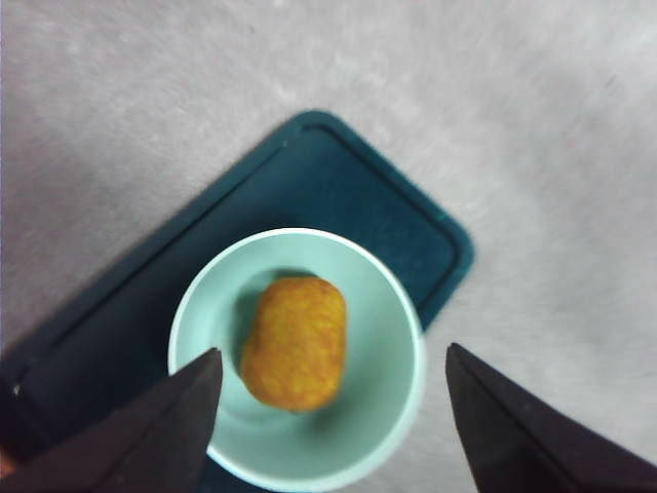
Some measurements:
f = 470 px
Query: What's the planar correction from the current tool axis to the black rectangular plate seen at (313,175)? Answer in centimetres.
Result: left by 1.7 / up by 0.5
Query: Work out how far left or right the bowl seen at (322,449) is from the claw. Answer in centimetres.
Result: left by 0.8
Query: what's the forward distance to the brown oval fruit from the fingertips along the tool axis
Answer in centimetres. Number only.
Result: 9.7
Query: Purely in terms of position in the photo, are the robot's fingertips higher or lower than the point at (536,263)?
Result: lower
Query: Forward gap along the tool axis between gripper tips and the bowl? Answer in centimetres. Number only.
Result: 7.8
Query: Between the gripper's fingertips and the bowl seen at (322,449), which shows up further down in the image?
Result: the bowl seen at (322,449)
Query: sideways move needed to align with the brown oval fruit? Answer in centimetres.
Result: left by 2.3
